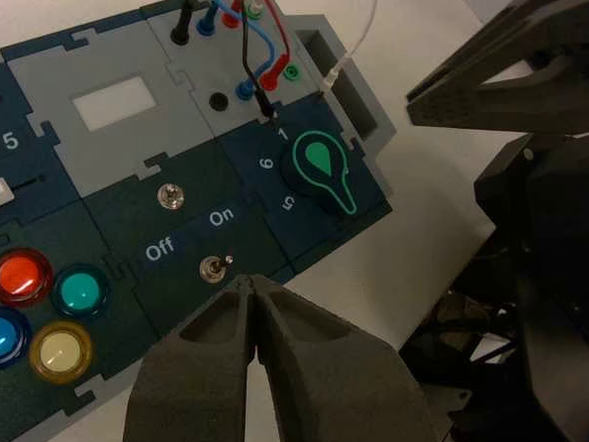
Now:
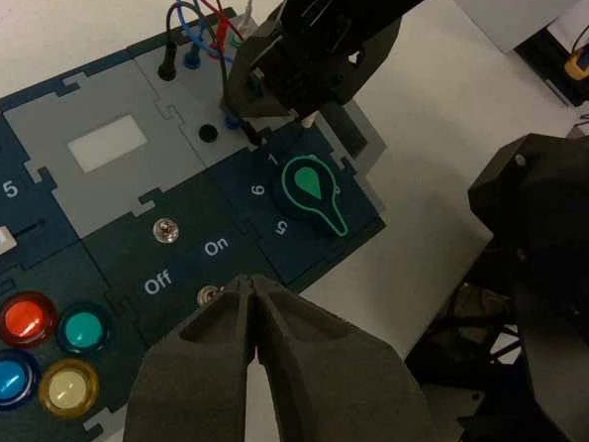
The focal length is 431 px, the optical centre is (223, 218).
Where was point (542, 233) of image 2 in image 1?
[547, 227]
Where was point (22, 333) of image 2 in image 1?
[15, 291]
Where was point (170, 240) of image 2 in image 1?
[175, 206]
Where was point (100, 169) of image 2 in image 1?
[106, 129]
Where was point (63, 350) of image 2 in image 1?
[58, 311]
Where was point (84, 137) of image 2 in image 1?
[91, 94]
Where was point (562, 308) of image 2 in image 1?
[561, 304]
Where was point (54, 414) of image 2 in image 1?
[45, 377]
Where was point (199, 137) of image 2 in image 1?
[209, 105]
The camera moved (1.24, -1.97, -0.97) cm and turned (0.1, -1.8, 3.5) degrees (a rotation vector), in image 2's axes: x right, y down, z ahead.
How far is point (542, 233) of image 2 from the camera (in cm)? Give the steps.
Same point in image 1: (547, 227)
Lens distortion: small
With the camera's turn undone = (547, 227) rotated by (-0.1, 1.8, -3.5) degrees = (569, 207)
Parallax in x = 569 - 542 = 27 px
Pixels from centre = 569 - 223 = 346 px
Depth = (focal length × move right - pixels from centre × move ahead) / parallax = (431 × 1.24 - 346 × (-0.97)) / 27 = (534.44 - (-335.62)) / 27 = 870.06 / 27 = 32.2 cm
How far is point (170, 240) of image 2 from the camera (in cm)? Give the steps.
Same point in image 1: (175, 206)
Lens distortion: small
With the camera's turn undone = (175, 206) rotated by (-0.1, 1.8, -3.5) degrees = (188, 209)
Parallax in y = 209 - 240 = -31 px
Pixels from centre = 209 - 218 = -9 px
Depth = (focal length × move down - pixels from centre × move ahead) / parallax = (431 × (-1.97) - (-9) × (-0.97)) / (-31) = (-849.07 - 8.73) / (-31) = -857.8 / (-31) = 27.7 cm
